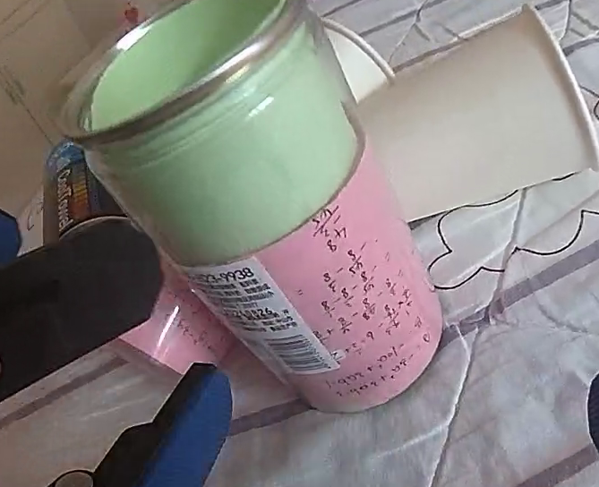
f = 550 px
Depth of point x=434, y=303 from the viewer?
179 mm
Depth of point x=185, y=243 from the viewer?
132 mm
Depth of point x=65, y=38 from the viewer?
1925 mm
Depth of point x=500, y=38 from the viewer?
179 mm
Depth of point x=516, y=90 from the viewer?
167 mm
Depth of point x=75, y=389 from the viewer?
251 mm
